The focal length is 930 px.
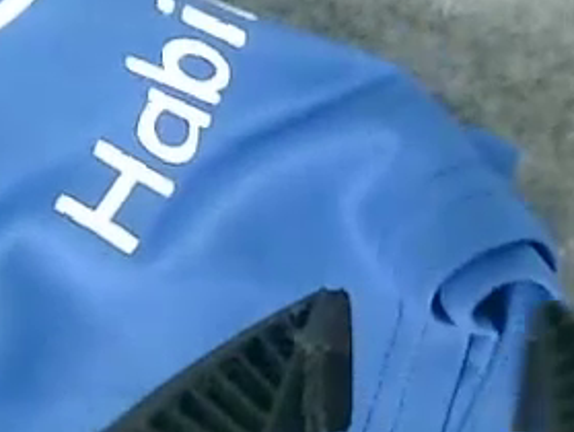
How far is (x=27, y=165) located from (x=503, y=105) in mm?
103

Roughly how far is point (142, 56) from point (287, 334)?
0.300 ft

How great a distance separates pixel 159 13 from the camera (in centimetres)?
19.2

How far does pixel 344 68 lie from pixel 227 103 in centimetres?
2.7

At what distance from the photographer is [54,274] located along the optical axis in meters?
0.198

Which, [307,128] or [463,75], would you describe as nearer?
[307,128]

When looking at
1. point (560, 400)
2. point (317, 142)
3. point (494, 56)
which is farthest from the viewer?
point (494, 56)

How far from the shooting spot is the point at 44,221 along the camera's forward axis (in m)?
0.197

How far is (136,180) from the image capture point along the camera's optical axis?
0.652 feet

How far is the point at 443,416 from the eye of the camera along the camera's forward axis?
20.4 cm

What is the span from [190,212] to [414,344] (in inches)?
2.13

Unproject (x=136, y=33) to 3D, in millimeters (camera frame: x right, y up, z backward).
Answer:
(-30, 37, -194)

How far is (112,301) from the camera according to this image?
198 mm

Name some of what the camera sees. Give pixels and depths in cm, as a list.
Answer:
- blue shirt (5, 254): 19.8 cm

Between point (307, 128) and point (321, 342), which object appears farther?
point (307, 128)

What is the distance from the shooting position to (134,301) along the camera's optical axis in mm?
197

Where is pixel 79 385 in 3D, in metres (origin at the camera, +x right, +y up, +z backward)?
(-0.042, -0.035, -0.203)

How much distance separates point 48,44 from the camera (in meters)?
0.198
